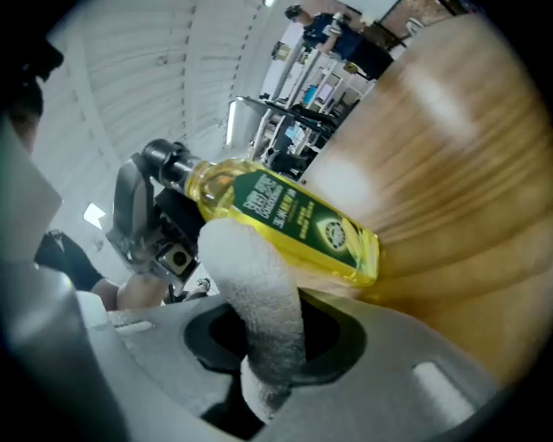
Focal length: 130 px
Input: Work out how far point column 354, row 213 is from the camera's viewpoint. Answer in feet.
Output: Looks like 0.5 ft.
Input: Work out how far point column 193, row 148 is from the camera's viewpoint. Answer in feet.
Output: Looks like 7.5 ft.
Input: Work out how far point column 377, row 165 is from the camera's viewpoint. Answer in feet.
Output: Looks like 0.5 ft.
Input: Work out how far point column 168, row 138 is from the camera's viewpoint. Answer in feet.
Output: Looks like 5.4 ft.
